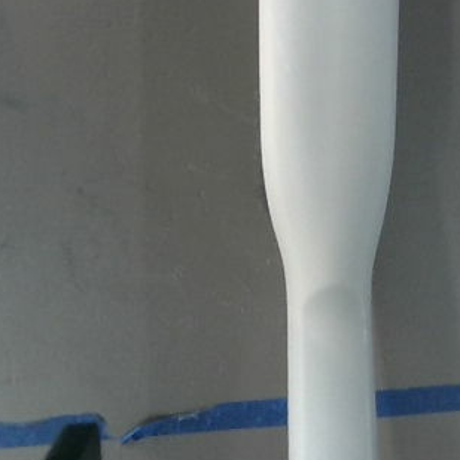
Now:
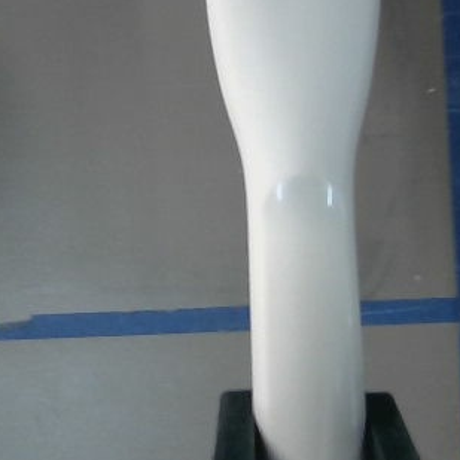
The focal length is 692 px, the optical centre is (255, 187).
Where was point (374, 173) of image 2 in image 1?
out of view
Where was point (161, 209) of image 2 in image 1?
out of view
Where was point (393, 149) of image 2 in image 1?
out of view
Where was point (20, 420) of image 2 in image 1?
out of view
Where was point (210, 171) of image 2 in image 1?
out of view
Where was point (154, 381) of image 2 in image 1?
out of view
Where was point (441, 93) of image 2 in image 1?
out of view
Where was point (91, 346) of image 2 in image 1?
out of view
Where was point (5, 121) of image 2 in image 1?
out of view
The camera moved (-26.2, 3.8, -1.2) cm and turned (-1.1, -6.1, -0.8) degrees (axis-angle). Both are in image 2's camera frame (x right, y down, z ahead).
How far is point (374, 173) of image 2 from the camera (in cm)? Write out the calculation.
In image 1: out of view, so can't triangulate
Depth by eye: about 26.6 cm
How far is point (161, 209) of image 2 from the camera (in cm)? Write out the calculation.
In image 1: out of view, so can't triangulate
Depth by eye: about 27.1 cm
